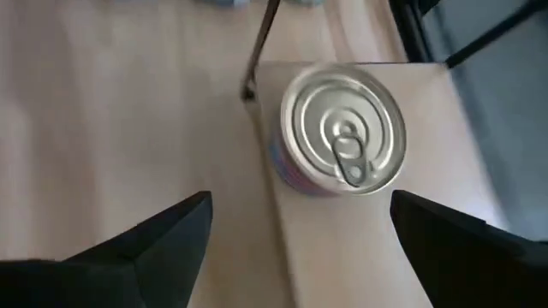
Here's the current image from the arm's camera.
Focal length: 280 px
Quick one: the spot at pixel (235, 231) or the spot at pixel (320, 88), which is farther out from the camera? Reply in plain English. That's the spot at pixel (235, 231).
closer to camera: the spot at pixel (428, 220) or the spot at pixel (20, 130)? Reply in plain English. The spot at pixel (428, 220) sits closer.
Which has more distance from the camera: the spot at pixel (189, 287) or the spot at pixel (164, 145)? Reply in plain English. I think the spot at pixel (164, 145).
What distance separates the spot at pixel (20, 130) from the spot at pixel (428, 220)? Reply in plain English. Roughly 26.3 cm in a straight line.
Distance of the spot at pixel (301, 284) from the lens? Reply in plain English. I'd estimate 18.1 cm.
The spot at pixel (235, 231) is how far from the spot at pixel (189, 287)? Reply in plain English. That's roughly 13.9 cm.
